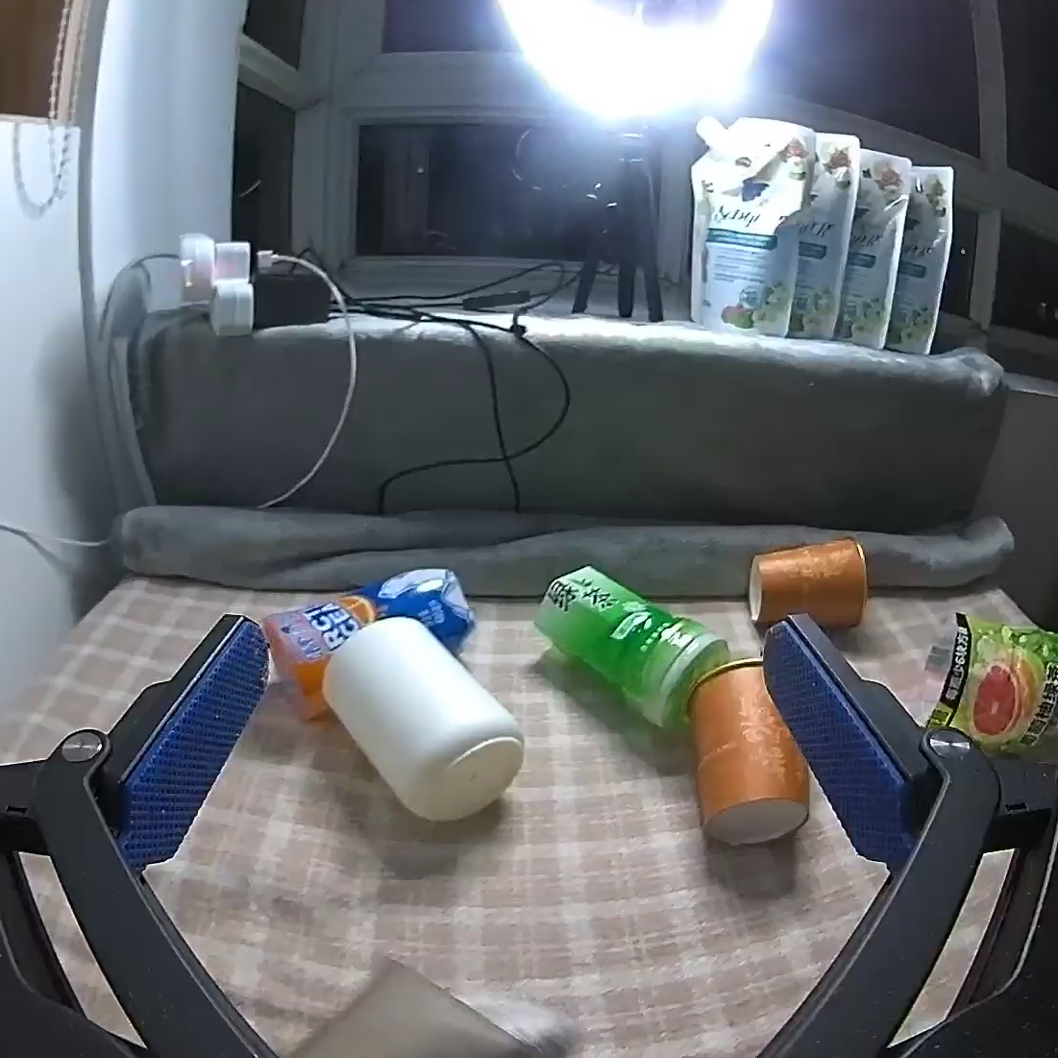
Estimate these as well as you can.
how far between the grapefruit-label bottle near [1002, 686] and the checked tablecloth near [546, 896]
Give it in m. 0.281 m.
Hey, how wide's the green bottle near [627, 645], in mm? 55 mm.
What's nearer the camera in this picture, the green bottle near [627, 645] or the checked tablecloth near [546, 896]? The checked tablecloth.
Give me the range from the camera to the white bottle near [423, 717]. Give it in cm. 24.7 cm.
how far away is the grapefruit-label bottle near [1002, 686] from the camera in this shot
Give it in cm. 23.9 cm.
